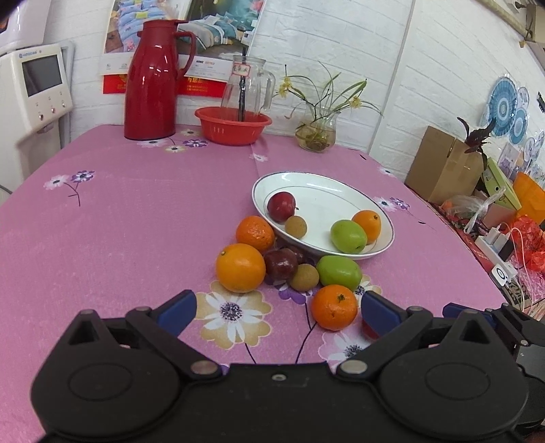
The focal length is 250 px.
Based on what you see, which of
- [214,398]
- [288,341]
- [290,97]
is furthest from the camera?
[290,97]

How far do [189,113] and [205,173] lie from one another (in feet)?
1.051

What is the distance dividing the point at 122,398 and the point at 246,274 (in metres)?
0.171

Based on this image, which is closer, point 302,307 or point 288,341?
point 288,341

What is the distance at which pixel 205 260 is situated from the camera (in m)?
0.253

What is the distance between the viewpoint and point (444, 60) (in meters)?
0.584

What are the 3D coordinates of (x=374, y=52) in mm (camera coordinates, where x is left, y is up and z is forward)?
(-281, 534, 568)

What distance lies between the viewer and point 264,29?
1.616 ft

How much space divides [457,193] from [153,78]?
1.016 meters

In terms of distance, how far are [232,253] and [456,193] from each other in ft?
2.949

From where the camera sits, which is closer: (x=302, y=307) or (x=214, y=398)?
(x=214, y=398)

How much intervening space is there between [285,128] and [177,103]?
31.3 centimetres

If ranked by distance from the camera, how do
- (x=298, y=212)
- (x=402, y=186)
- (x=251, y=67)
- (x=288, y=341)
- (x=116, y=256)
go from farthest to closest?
(x=402, y=186) > (x=251, y=67) > (x=298, y=212) > (x=116, y=256) > (x=288, y=341)

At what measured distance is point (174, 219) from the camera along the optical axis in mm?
294

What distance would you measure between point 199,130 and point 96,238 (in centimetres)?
45.5

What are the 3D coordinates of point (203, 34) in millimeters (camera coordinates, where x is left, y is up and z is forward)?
(187, 489, 458)

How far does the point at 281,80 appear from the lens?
0.594 m

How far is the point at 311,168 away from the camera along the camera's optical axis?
52.4cm

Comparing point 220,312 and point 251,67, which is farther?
point 251,67

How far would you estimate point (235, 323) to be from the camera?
205 mm

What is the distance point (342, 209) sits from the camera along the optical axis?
0.386 meters

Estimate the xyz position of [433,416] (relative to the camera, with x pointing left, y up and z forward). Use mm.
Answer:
(-33, -39, 36)

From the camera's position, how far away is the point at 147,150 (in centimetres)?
44.6
